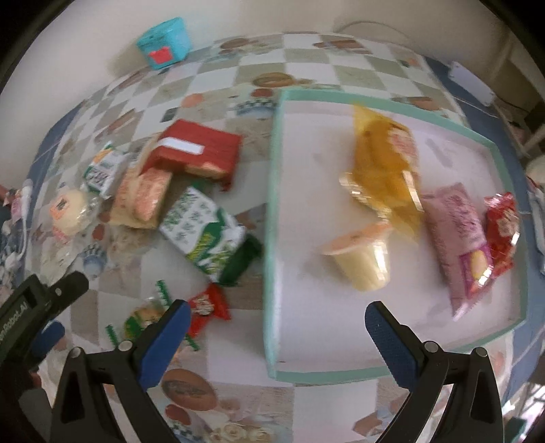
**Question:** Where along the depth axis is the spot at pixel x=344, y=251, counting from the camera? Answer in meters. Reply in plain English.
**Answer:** Looking through the camera, the spot at pixel x=344, y=251 is about 0.117 m away.

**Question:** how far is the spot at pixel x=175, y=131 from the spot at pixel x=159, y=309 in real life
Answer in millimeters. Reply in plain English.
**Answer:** The segment joining the spot at pixel x=159, y=309 and the spot at pixel x=175, y=131 has a length of 141 mm.

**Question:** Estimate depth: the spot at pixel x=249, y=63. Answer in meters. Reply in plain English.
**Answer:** The spot at pixel x=249, y=63 lies at roughly 0.221 m from the camera.

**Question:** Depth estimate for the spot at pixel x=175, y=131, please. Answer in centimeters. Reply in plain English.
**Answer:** Looking through the camera, the spot at pixel x=175, y=131 is about 13.3 cm away.

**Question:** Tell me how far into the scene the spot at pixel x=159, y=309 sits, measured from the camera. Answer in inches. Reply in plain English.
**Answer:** Seen from the camera, the spot at pixel x=159, y=309 lies at a depth of 5.6 in.

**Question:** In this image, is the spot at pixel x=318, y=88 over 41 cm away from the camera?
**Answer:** Nope.

